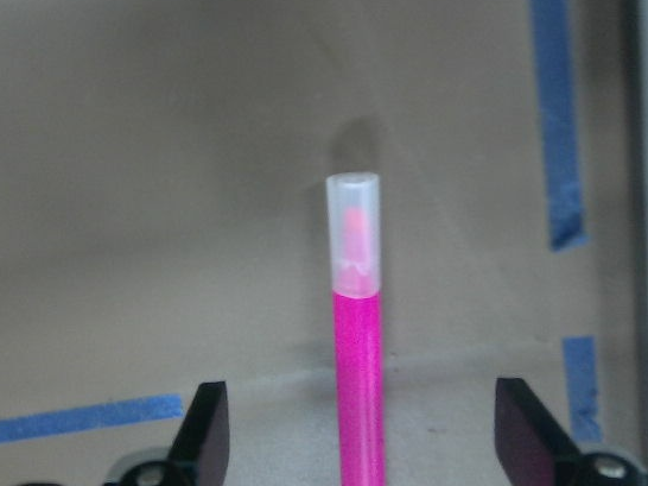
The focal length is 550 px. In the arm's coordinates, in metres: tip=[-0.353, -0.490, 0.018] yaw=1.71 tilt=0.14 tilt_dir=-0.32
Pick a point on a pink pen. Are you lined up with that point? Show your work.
Pink pen: pixel (351, 191)
Spot straight below the gripper: (358, 368)
Offset right in the image ≈ -0.001 m
Offset up in the image ≈ 0.059 m
Image right, in the arm's axes = (cos(yaw), sin(yaw)) = (cos(1.71), sin(1.71)) = (-0.139, 0.990)
Image up, in the arm's axes = (-sin(yaw), cos(yaw)) = (-0.990, -0.139)
Move = offset right × image right + offset up × image up = -0.001 × (-0.139, 0.990) + 0.059 × (-0.990, -0.139) = (-0.058, -0.009) m
Goal = tip + move = (-0.353, -0.490) + (-0.058, -0.009) = (-0.411, -0.499) m
Distance to move = √((-0.058)² + (-0.009)²) = 0.059 m
Lined up (within 0.02 m)? 0.059 ≥ 0.02, so no
